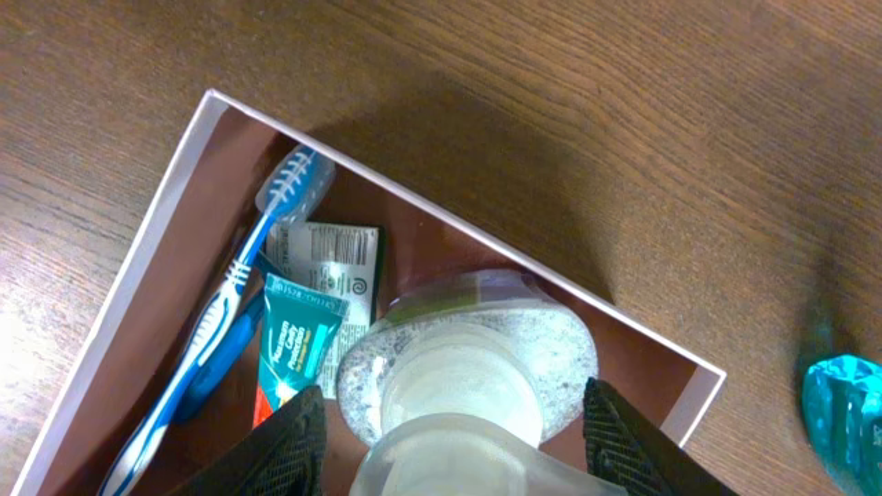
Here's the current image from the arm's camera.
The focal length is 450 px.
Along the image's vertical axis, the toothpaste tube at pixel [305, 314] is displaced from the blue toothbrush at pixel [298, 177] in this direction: down.
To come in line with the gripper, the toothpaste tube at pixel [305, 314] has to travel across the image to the right.
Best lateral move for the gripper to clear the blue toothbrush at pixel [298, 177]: right.
